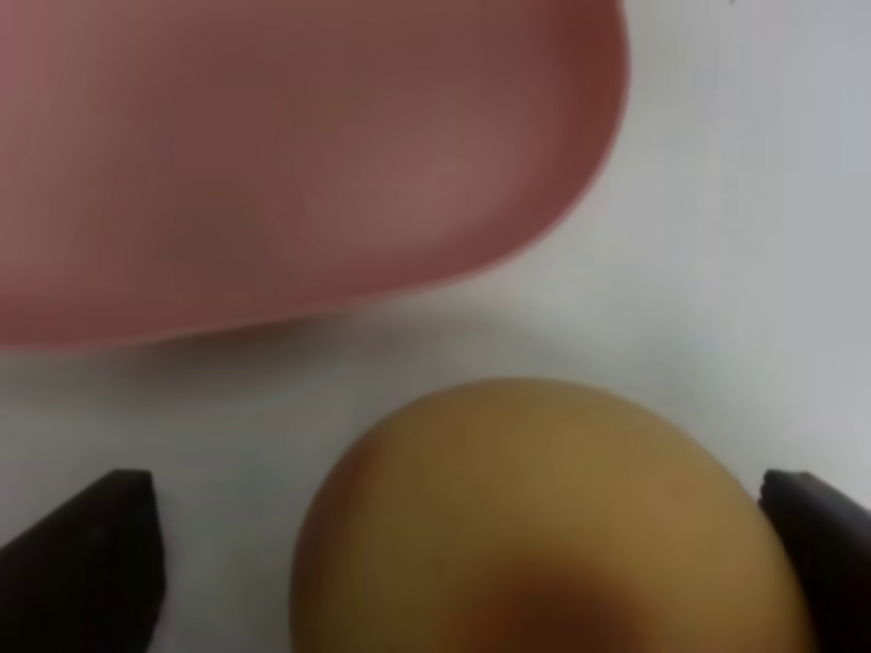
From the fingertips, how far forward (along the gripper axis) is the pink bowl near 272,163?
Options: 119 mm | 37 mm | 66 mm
37 mm
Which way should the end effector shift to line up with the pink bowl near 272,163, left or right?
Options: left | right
left
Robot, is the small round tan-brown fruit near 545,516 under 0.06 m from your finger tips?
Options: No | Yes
Yes
